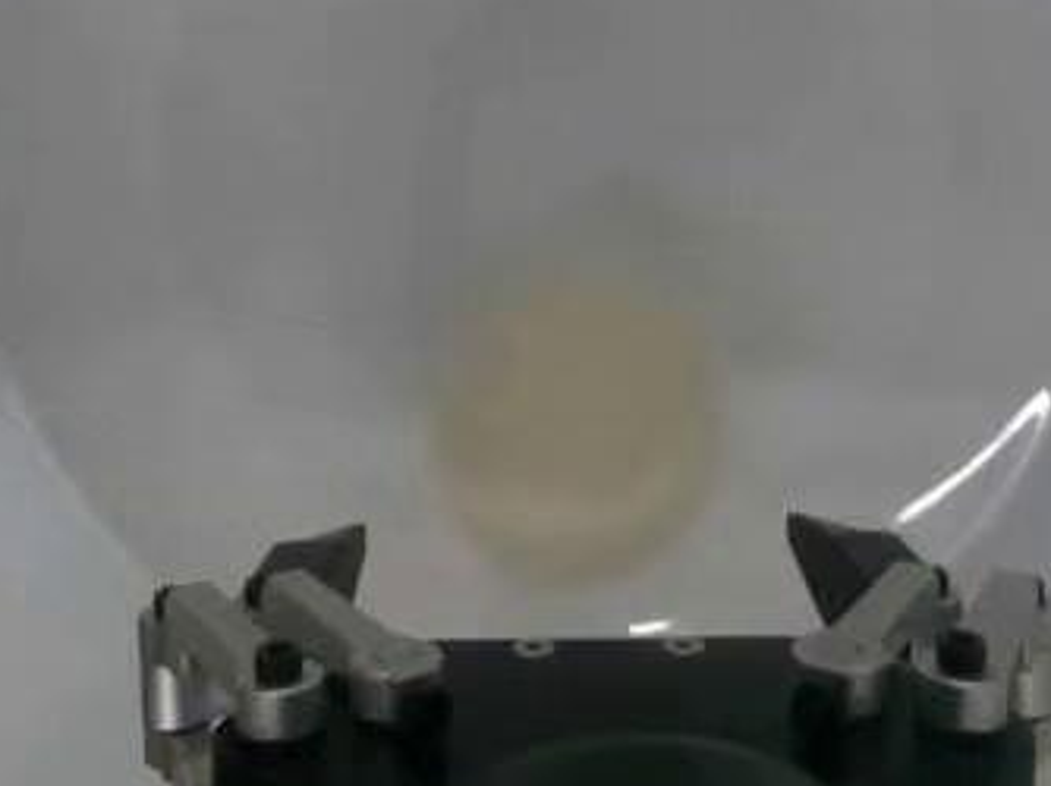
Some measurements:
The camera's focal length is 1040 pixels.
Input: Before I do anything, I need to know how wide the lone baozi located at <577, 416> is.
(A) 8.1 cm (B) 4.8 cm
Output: A
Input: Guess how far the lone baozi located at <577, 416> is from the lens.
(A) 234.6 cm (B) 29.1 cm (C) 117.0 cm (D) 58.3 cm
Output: B
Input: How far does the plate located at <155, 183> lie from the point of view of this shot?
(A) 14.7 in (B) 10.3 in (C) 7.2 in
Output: B
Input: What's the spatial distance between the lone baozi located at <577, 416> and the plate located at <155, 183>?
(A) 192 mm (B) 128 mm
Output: B
